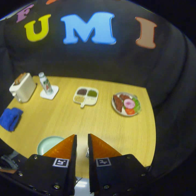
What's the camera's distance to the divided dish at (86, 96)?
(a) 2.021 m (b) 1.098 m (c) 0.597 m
(c)

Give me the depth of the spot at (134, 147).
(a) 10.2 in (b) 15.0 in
(b)

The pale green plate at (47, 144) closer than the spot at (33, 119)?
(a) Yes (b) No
(a)

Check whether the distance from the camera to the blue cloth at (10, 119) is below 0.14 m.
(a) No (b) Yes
(a)

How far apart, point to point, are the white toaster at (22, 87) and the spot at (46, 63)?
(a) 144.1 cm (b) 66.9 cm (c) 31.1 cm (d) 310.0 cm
(c)

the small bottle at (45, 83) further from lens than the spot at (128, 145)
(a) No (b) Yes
(b)

